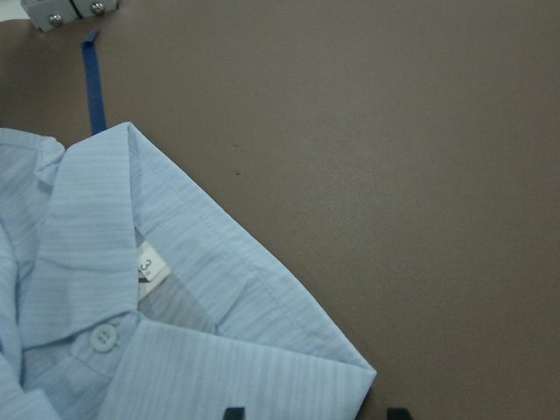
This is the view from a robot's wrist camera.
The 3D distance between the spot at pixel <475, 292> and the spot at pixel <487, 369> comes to 34 mm.
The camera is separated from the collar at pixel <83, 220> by 222 mm.
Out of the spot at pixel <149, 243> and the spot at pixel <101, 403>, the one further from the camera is the spot at pixel <149, 243>.
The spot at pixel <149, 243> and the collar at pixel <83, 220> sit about 41 mm from each other.
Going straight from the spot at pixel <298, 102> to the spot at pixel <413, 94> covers 72 mm.
